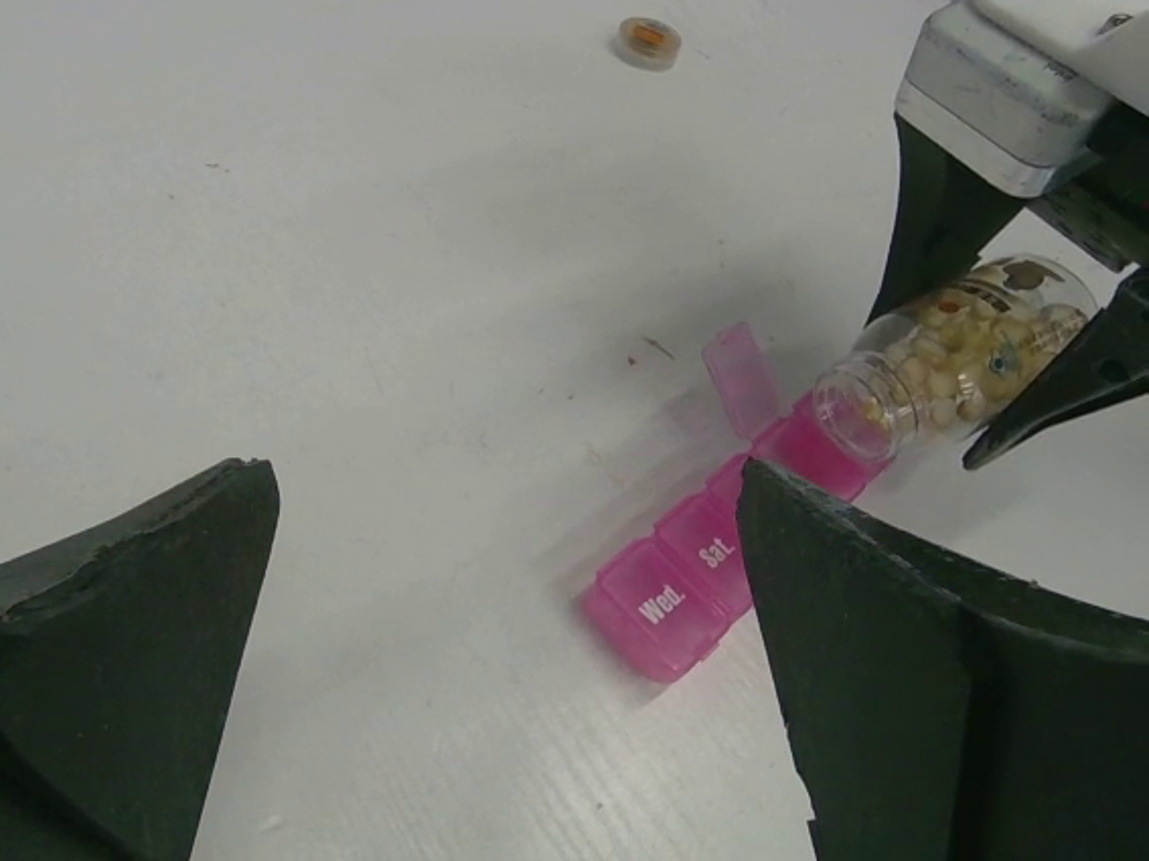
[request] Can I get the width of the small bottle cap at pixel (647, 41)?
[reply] About 0.038 meters, judging by the image.
